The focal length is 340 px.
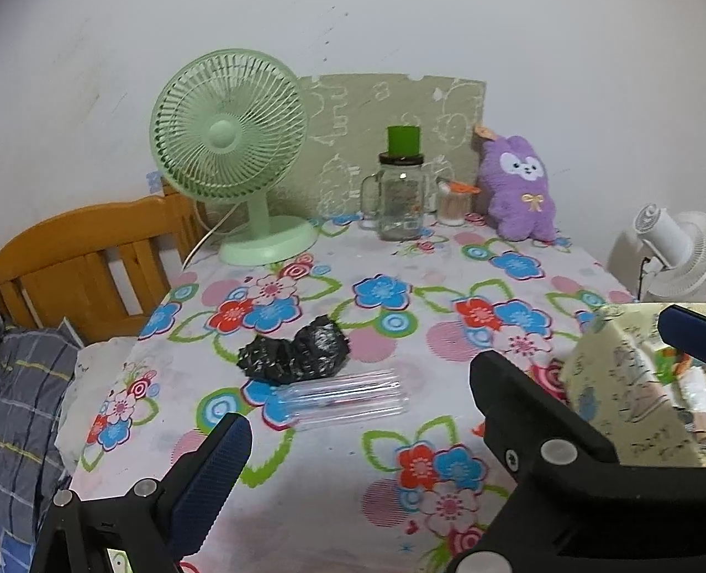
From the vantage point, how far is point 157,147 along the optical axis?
0.381 meters

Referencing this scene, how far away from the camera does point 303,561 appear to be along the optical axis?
16.5 cm

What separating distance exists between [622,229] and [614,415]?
2.617ft

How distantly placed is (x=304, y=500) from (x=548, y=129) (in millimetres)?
768

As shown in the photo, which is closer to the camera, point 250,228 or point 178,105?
point 178,105

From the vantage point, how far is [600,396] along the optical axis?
0.198 m

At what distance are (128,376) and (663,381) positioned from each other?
555 mm

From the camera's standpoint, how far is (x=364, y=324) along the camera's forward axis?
37.5 cm

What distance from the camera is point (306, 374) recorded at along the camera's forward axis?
0.294 m

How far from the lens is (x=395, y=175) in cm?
50.5

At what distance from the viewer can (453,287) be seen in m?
0.428

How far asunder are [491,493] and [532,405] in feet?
0.614

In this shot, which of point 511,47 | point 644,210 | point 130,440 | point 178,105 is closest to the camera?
point 130,440

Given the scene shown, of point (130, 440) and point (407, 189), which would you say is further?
point (407, 189)

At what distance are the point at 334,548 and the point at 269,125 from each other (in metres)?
0.435

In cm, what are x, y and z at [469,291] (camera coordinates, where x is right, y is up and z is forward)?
(15.0, -0.5, 42.0)

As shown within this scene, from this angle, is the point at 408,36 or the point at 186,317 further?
the point at 408,36

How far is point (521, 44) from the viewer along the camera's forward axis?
1.615ft

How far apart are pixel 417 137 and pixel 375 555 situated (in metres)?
0.526

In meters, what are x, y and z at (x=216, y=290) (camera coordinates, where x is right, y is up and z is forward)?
(-0.196, -0.002, 0.463)

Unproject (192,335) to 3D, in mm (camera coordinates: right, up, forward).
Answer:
(-195, -54, 377)

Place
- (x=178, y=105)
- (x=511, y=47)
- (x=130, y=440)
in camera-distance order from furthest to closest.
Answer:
(x=511, y=47) → (x=178, y=105) → (x=130, y=440)

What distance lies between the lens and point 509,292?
1.357ft
